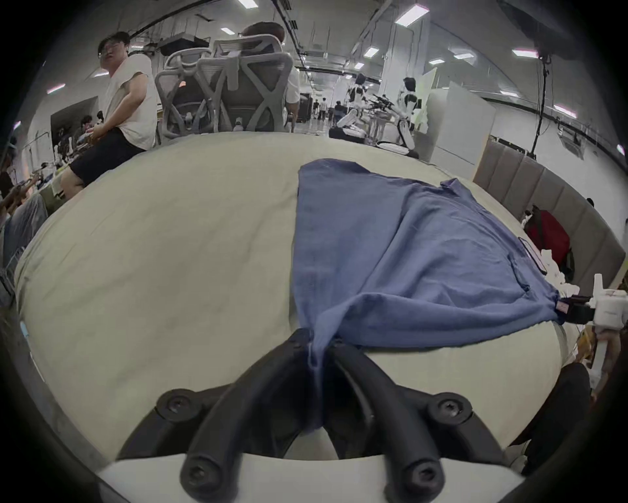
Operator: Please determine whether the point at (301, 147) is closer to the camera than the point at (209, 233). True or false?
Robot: false
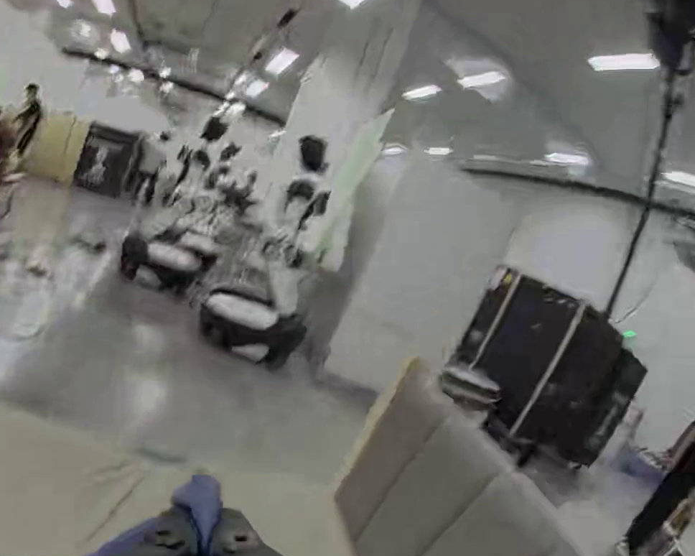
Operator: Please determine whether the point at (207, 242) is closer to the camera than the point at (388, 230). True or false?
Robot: false
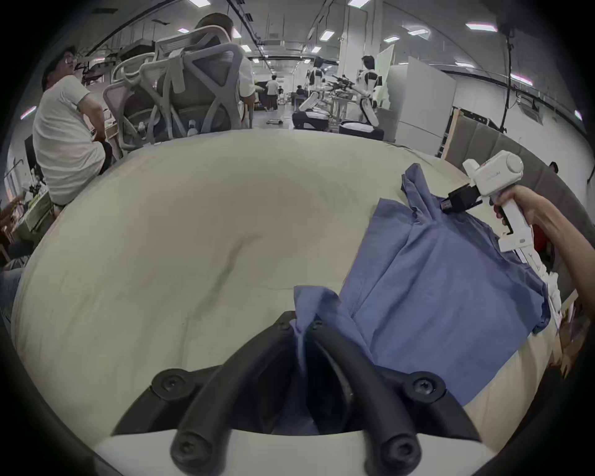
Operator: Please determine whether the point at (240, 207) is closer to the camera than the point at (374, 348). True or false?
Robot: false
